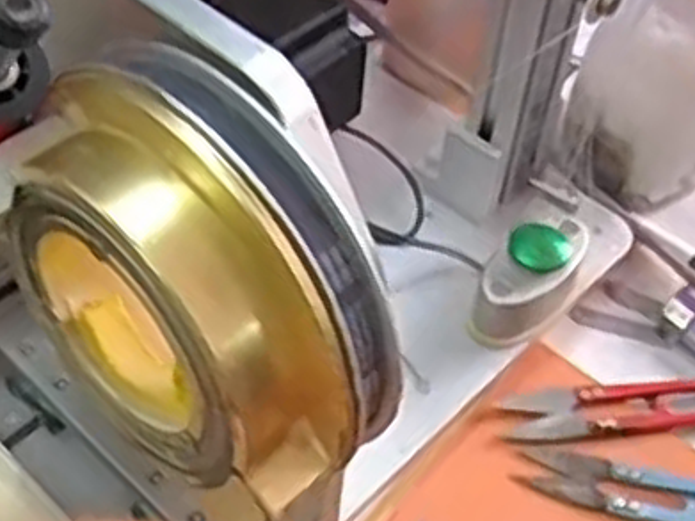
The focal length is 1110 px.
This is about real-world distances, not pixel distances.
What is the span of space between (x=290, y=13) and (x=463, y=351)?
5.77 inches

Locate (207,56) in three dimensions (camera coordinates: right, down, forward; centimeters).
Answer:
(-3.2, -4.7, 25.4)

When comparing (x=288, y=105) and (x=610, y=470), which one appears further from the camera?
(x=610, y=470)

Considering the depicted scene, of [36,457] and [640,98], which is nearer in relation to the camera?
[36,457]

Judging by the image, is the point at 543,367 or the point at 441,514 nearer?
the point at 441,514

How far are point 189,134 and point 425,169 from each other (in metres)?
0.259

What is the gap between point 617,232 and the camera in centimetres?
48.9

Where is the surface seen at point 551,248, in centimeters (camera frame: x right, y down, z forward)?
(7.8, -0.5, 43.3)

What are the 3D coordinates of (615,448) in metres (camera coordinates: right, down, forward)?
(0.102, 0.072, 0.435)

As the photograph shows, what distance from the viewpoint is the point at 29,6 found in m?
0.236

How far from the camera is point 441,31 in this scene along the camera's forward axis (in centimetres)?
51.2

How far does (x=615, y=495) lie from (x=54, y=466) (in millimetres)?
206

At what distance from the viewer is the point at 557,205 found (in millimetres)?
492

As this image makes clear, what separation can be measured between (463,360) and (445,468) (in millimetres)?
43

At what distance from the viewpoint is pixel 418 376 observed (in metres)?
0.428

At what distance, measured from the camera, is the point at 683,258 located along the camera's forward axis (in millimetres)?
489

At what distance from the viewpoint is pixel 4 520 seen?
37.2 cm

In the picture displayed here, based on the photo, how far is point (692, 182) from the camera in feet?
1.724

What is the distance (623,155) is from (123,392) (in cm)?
28.9

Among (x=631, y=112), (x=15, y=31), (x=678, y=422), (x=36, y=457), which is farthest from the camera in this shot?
(x=631, y=112)

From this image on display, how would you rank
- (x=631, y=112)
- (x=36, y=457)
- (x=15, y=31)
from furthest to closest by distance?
(x=631, y=112)
(x=36, y=457)
(x=15, y=31)

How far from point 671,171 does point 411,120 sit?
12.1 centimetres

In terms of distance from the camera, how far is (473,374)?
43.6 centimetres
